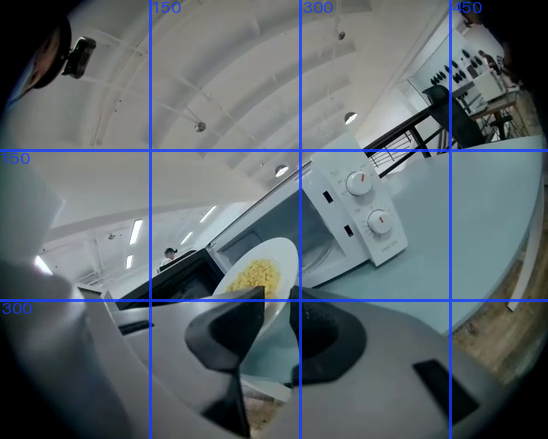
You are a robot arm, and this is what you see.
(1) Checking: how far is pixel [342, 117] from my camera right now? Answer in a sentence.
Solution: From where the picture was taken, pixel [342, 117] is about 4.13 metres away.
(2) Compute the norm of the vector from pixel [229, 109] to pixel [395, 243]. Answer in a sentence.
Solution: The Euclidean distance from pixel [229, 109] to pixel [395, 243] measures 3.78 metres.
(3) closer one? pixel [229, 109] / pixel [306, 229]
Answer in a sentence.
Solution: Looking at pixel [229, 109] and pixel [306, 229], the camera sits closer to pixel [306, 229].
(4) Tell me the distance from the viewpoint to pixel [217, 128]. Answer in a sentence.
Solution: The depth of pixel [217, 128] is 2.71 metres.
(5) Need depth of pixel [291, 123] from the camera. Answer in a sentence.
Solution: The camera is separated from pixel [291, 123] by 3.88 metres.
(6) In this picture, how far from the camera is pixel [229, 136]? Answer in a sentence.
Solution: The camera sees pixel [229, 136] at a depth of 3.20 metres.
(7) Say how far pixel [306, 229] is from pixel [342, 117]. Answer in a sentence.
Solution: From pixel [306, 229] to pixel [342, 117] it is 6.20 metres.
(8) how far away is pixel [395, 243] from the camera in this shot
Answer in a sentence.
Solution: The scene depth at pixel [395, 243] is 0.19 metres.
